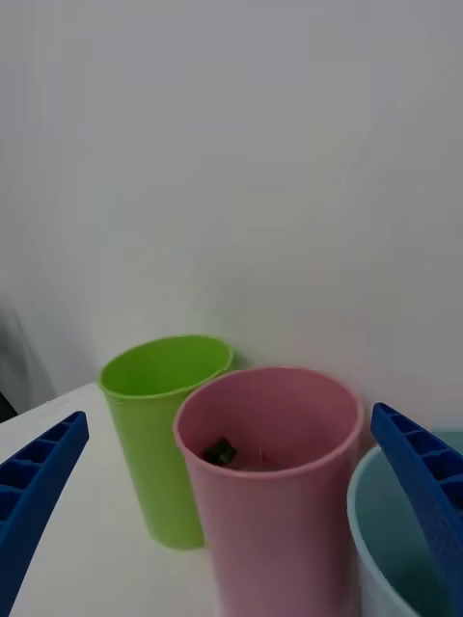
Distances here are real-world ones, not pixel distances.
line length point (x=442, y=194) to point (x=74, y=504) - 0.601m
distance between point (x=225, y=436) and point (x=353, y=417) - 0.147m
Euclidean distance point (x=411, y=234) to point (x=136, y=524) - 0.485m
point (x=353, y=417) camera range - 0.325m
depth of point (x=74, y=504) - 0.554m
